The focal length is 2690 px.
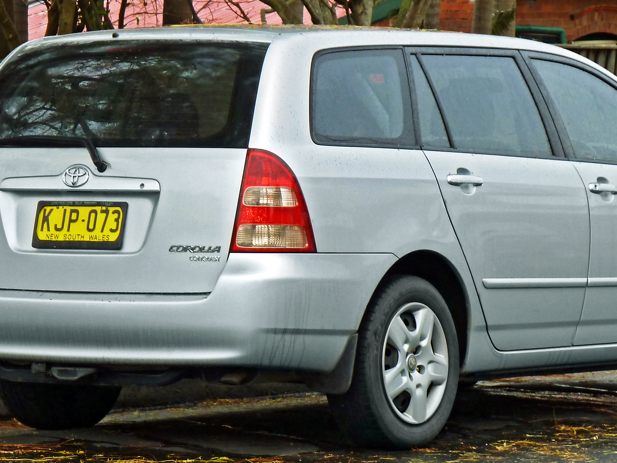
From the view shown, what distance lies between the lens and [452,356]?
10505 millimetres

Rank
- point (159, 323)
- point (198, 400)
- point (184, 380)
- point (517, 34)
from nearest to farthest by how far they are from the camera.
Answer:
1. point (159, 323)
2. point (184, 380)
3. point (198, 400)
4. point (517, 34)

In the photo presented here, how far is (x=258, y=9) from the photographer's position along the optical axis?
140 ft

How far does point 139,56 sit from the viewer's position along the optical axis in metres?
9.81

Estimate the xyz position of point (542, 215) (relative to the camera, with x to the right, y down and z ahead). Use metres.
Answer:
(0.96, -0.07, 11.03)

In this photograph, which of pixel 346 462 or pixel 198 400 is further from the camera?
pixel 198 400

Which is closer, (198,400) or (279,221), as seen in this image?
(279,221)

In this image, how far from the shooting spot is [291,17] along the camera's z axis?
18695mm

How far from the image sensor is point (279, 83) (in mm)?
9466

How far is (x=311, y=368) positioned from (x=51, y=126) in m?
1.35

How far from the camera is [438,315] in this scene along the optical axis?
10.4 m

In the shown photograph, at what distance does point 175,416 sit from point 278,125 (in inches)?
133

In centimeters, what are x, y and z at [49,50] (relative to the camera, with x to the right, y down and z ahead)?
(-99, -69, 1037)

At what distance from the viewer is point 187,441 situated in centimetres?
1072

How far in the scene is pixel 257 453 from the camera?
10.2 metres

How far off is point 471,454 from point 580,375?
5.86 metres

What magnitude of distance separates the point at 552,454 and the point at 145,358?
6.43 ft

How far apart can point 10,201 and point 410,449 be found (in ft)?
6.06

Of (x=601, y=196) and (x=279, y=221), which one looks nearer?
(x=279, y=221)

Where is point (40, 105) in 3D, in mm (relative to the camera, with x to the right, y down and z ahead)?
(-1001, -469, 10058)

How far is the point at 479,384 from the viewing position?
1522cm

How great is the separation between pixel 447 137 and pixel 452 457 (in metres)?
1.35

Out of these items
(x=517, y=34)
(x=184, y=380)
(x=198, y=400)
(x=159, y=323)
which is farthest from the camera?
(x=517, y=34)
